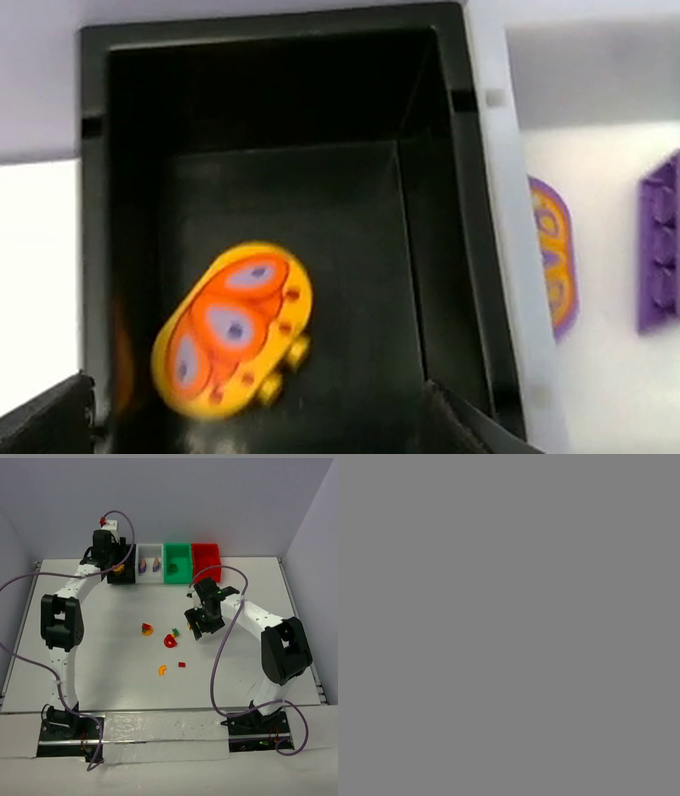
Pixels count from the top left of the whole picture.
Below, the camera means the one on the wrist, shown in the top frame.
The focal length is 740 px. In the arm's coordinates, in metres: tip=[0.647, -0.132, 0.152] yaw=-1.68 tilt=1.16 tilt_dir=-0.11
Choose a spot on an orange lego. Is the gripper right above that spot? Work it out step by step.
Orange lego: pixel (230, 328)
Spot straight below the gripper: (269, 448)
Offset right in the image ≈ -0.013 m
Offset up in the image ≈ 0.037 m
Image right, in the arm's axes = (cos(yaw), sin(yaw)) = (cos(-1.68), sin(-1.68)) = (-0.109, -0.994)
Image up, in the arm's axes = (-sin(yaw), cos(yaw)) = (0.994, -0.109)
Move = offset right × image right + offset up × image up = -0.013 × (-0.109, -0.994) + 0.037 × (0.994, -0.109) = (0.038, 0.009) m
Target = tip + move = (0.647, -0.132) + (0.038, 0.009) = (0.685, -0.123) m
Distance to move = √(0.038² + 0.009²) = 0.039 m
Lined up (within 0.02 m)? 0.039 ≥ 0.02, so no
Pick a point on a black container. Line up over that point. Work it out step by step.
Black container: pixel (275, 36)
Spot straight below the gripper: (269, 448)
Offset right in the image ≈ 0.002 m
Offset up in the image ≈ 0.119 m
Image right, in the arm's axes = (cos(yaw), sin(yaw)) = (cos(-1.68), sin(-1.68)) = (-0.109, -0.994)
Image up, in the arm's axes = (-sin(yaw), cos(yaw)) = (0.994, -0.109)
Move = offset right × image right + offset up × image up = 0.002 × (-0.109, -0.994) + 0.119 × (0.994, -0.109) = (0.118, -0.015) m
Target = tip + move = (0.647, -0.132) + (0.118, -0.015) = (0.765, -0.147) m
Distance to move = √(0.118² + (-0.015)²) = 0.119 m
Lined up before the move (within 0.02 m)? 0.119 ≥ 0.02, so no
